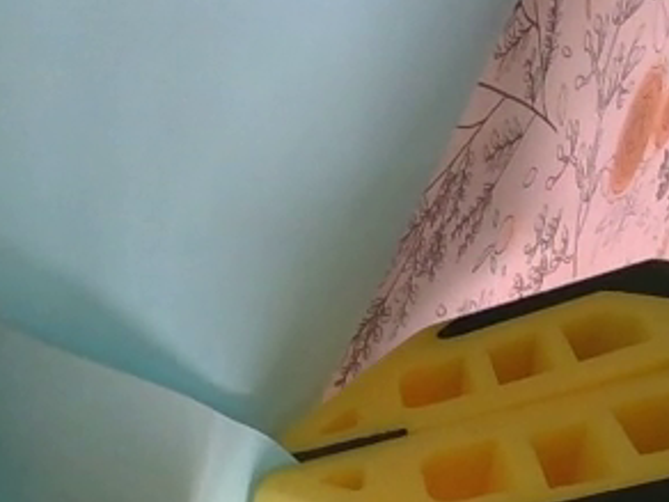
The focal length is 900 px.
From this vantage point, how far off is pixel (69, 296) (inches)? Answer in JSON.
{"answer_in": 3.3}
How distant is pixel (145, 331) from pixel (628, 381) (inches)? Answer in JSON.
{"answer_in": 2.4}
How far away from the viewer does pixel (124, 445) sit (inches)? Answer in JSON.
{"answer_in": 3.5}
